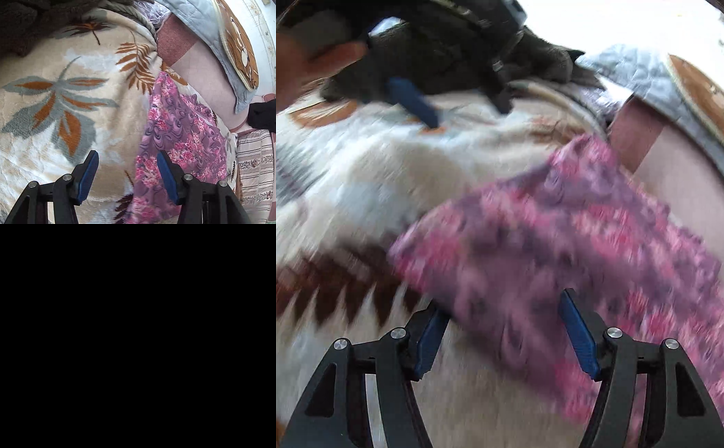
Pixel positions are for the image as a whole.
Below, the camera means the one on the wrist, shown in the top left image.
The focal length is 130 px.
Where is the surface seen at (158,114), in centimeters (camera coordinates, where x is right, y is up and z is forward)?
(3.5, -0.4, 21.1)

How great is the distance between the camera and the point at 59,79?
136 millimetres

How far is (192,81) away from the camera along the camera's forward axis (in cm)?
40.8

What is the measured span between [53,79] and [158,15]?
0.36 metres

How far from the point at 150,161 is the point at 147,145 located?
0.03m

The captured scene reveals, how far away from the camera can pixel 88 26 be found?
18.6 centimetres

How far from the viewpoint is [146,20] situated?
0.28 m

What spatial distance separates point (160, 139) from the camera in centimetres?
19.7

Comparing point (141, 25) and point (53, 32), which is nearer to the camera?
point (53, 32)

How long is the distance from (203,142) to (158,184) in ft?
0.59

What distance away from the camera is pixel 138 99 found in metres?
0.21

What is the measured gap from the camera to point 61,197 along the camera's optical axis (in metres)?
0.05

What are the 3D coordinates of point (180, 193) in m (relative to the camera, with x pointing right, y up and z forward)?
(0.028, -0.049, 0.062)

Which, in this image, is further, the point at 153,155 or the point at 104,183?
the point at 153,155

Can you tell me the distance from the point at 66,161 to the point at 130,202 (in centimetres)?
10.2

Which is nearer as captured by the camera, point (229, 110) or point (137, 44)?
point (137, 44)

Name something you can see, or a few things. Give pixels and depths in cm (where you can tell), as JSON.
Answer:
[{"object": "small pink-and-purple floral garment", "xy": [176, 142], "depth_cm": 21.5}, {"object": "dark brown fleece", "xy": [11, 18]}, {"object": "grey quilted pillow", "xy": [201, 23]}, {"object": "brown cushion", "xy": [238, 48]}, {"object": "striped floral fabric", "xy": [254, 168]}, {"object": "pink sheet", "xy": [203, 74], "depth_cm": 37.8}]

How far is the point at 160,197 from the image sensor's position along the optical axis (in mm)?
159
